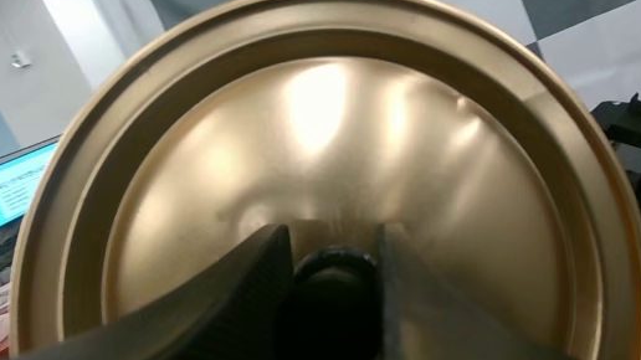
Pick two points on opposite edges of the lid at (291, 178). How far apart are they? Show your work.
Physical size ≈ 16.4 cm
Endpoints: (57, 153), (637, 217)
Size in the image = √((637 - 57)² + (217 - 153)²) = 584 px
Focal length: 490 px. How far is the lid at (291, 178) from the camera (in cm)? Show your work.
Distance = focal length · physical size / size in the image = 490 · 16.4 / 584 = 13.8 cm
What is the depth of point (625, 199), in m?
0.14
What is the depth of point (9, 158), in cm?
329.5
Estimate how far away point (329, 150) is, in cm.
14.6
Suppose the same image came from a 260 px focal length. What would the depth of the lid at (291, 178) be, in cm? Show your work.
Distance = focal length · physical size / size in the image = 260 · 16.4 / 584 = 7.3 cm
